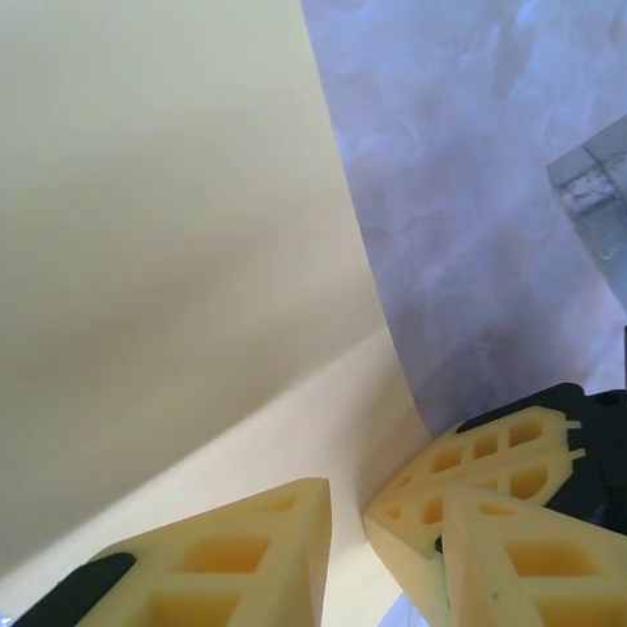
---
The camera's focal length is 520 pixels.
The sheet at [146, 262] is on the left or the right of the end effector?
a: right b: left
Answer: b
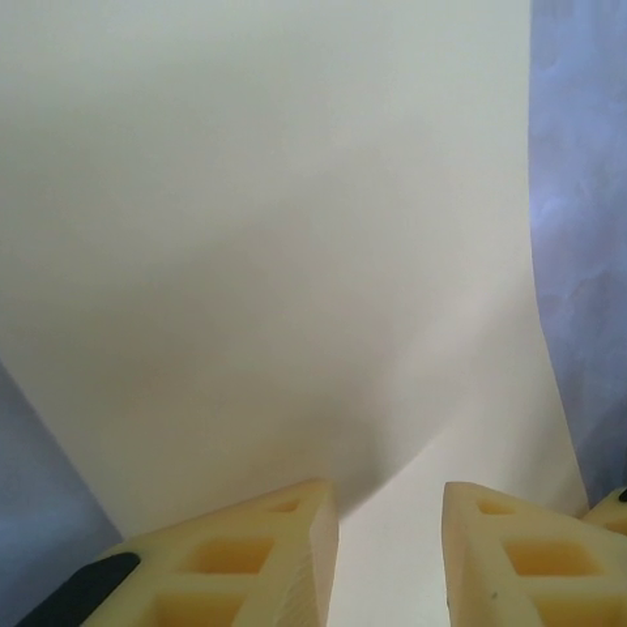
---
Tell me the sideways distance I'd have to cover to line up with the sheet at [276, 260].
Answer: Left 18 mm.
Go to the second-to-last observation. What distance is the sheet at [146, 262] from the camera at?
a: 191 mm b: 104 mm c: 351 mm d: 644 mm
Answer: b
